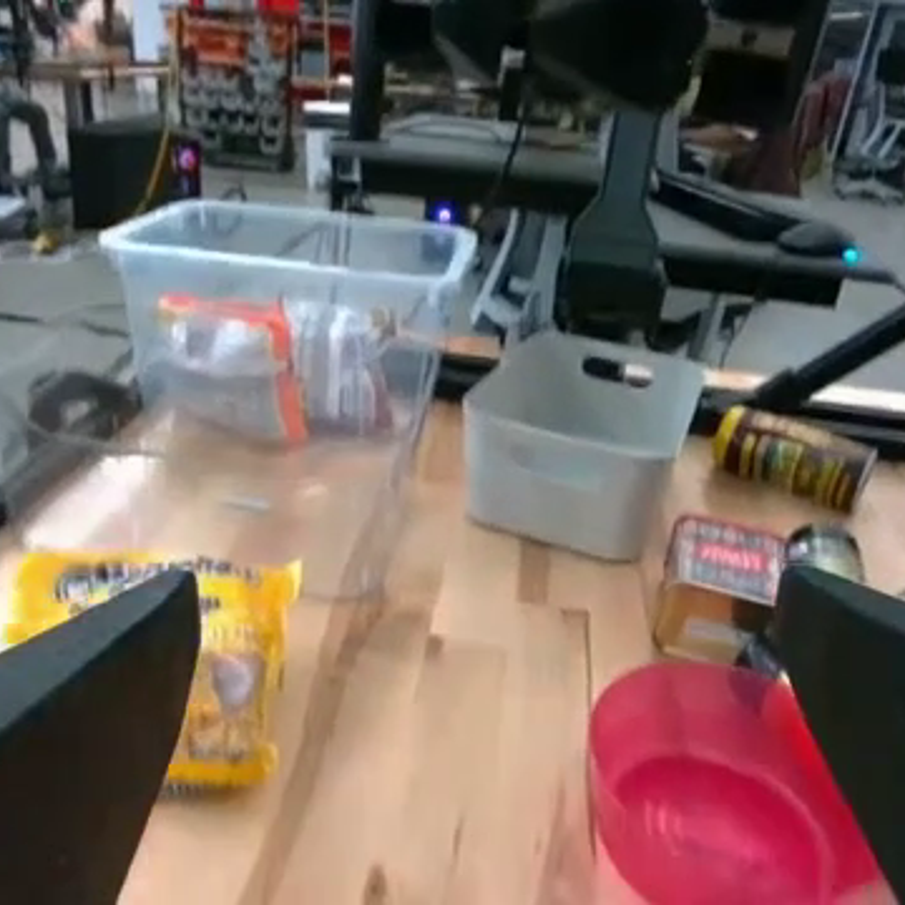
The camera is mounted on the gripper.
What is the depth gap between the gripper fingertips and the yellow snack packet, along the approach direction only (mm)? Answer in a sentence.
Projected onto the approach axis, the distance from the fingertips to the yellow snack packet comes to 175 mm.
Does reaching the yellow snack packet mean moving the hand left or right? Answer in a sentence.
The lateral correction needed for the yellow snack packet is to the left.
